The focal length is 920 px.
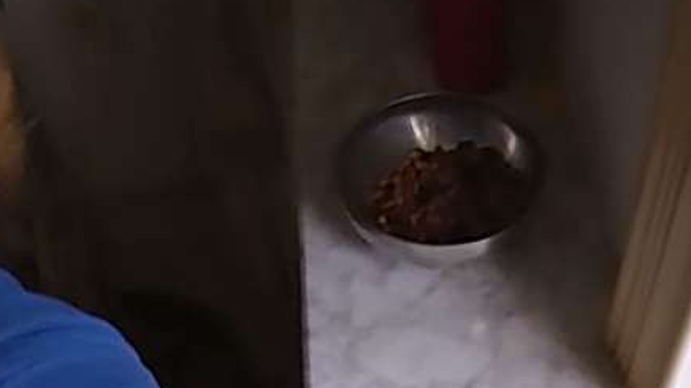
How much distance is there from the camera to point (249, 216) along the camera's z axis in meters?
1.47

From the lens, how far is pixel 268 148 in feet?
4.49

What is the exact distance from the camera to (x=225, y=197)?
146.2 centimetres

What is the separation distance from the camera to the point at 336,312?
0.48m

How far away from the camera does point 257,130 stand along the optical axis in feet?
4.41

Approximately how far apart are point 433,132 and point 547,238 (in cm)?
8.5

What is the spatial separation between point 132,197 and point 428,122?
1.06 meters

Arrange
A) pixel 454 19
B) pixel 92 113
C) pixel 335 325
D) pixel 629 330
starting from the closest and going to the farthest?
pixel 629 330 → pixel 335 325 → pixel 454 19 → pixel 92 113

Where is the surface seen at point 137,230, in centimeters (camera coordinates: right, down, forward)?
(-34.6, 6.0, 153.2)

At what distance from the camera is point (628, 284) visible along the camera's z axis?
0.41 metres

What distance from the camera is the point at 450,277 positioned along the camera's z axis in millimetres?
489

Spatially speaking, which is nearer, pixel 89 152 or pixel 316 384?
pixel 316 384

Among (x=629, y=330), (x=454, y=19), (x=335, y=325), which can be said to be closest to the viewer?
(x=629, y=330)

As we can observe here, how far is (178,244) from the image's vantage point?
153.5 centimetres

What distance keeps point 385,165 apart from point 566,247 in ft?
0.36

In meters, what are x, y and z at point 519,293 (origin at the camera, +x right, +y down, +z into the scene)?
(0.090, 0.052, 0.482)

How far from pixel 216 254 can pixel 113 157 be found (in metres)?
0.23

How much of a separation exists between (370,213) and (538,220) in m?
0.09

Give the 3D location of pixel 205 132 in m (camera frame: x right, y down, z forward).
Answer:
(-0.212, -0.093, 1.392)

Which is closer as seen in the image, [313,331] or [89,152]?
[313,331]

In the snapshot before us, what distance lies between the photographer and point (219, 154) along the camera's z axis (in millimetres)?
1413

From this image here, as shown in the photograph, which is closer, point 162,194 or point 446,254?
point 446,254

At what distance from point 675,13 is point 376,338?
231mm
